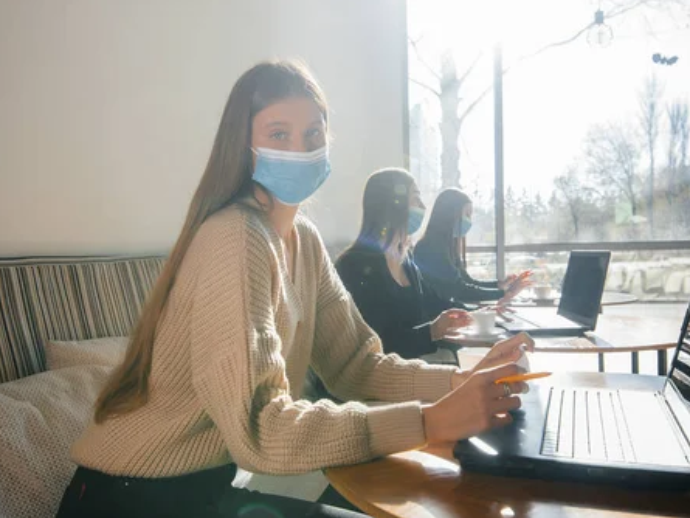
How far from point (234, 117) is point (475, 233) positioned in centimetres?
326

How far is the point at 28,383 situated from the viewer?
1.28 metres

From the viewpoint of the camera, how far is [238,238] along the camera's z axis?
2.88ft

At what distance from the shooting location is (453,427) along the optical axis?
0.77 m

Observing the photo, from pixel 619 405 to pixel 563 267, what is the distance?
321cm

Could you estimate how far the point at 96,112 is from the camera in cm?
191

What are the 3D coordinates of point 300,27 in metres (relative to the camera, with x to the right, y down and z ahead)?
(-0.23, -1.21, 3.32)

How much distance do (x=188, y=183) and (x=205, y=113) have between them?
0.30m

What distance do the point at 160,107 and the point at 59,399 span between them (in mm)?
1220

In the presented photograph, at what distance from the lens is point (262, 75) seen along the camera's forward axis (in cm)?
103

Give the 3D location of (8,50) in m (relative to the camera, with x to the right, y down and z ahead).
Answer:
(-0.85, -0.52, 1.62)

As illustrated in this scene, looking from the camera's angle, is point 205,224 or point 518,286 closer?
point 205,224

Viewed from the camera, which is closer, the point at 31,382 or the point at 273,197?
the point at 273,197

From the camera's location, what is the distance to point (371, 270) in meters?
2.24

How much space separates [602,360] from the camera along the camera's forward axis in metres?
2.35

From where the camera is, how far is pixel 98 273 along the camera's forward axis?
171 centimetres

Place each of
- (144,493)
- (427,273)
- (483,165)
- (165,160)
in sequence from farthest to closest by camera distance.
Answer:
1. (483,165)
2. (427,273)
3. (165,160)
4. (144,493)

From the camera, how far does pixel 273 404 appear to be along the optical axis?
80cm

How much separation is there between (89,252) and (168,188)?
1.40ft

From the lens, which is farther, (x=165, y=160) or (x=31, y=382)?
(x=165, y=160)

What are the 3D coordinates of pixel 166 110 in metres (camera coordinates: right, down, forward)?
(-0.62, -0.51, 2.22)

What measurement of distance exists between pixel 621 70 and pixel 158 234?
3096 mm

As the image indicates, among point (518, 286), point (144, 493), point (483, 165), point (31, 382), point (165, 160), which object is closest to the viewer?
point (144, 493)
